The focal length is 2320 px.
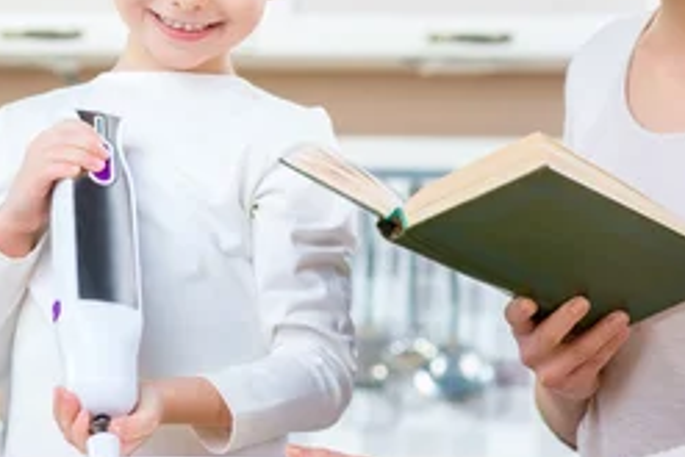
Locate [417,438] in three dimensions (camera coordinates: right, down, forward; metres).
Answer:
(0.12, 0.35, 3.86)

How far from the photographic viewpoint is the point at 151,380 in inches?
68.4

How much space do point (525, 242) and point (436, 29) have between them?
7.11 ft

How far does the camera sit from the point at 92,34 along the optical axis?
12.0 ft

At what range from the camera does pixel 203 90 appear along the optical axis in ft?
6.33

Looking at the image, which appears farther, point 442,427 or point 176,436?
point 442,427

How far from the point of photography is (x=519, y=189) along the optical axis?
1479mm

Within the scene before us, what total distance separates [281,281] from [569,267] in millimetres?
310

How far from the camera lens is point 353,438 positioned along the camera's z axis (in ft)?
12.6

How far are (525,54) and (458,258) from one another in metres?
2.13

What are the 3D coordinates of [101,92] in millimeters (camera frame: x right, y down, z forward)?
(-201, -113, 1933)

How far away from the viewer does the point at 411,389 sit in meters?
3.92

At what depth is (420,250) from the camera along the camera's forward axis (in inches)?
63.2

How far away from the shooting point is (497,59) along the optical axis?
12.3 ft

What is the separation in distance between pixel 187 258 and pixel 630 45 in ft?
1.31

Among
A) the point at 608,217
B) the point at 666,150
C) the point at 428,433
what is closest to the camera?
the point at 608,217

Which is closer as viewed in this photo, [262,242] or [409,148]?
[262,242]

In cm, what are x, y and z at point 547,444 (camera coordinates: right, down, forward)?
(33, 35, 378)

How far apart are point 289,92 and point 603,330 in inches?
91.7

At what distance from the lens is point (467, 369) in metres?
3.94

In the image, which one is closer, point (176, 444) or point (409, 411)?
point (176, 444)

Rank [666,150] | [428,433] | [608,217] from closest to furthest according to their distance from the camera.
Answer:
[608,217]
[666,150]
[428,433]

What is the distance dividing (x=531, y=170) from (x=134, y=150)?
0.52 meters
